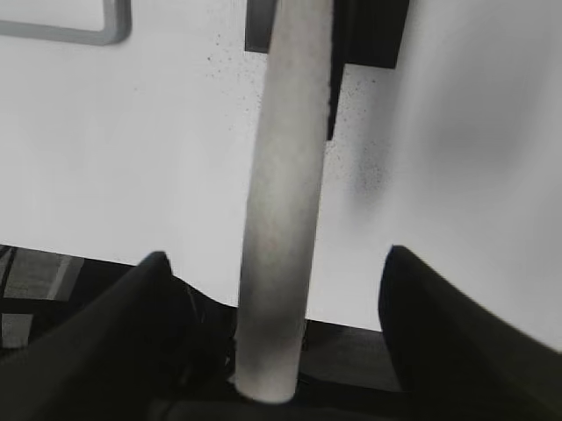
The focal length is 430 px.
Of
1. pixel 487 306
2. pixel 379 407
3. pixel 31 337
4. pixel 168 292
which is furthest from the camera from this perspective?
pixel 31 337

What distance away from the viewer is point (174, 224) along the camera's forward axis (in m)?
0.287

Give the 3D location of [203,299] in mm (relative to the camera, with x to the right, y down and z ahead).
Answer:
(-63, 83, 340)

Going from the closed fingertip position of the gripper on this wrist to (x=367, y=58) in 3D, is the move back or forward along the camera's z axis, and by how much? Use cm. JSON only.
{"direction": "forward", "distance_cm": 9.7}

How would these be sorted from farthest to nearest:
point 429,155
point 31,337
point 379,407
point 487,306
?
point 31,337 > point 379,407 > point 487,306 > point 429,155

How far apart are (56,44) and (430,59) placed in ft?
0.658

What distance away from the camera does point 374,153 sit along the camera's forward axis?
9.64 inches

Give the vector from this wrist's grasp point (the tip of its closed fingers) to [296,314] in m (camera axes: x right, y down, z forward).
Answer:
(0.005, 0.005, -0.011)

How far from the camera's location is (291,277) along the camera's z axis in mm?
103

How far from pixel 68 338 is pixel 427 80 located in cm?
20.2

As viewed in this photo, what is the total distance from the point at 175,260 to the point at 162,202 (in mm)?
47

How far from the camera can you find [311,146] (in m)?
0.092

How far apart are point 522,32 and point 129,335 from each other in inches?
8.45

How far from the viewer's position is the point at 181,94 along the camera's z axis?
0.800ft

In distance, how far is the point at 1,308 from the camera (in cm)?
48.9

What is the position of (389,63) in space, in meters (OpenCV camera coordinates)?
(0.054, -0.066, 0.218)

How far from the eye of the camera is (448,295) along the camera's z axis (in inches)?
3.60

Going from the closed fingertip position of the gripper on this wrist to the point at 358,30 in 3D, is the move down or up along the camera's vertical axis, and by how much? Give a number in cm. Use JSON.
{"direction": "up", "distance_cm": 10.6}

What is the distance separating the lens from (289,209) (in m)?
0.096

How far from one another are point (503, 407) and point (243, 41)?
20.5 cm

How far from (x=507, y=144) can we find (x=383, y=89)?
0.241 feet

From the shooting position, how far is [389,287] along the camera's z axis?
11.2 cm

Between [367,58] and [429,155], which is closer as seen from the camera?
[367,58]

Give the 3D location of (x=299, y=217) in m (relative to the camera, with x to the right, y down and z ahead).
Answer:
(0.004, 0.005, 0.098)

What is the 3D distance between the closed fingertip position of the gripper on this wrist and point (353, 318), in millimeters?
205

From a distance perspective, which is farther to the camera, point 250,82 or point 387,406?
point 387,406

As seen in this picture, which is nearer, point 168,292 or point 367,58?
point 168,292
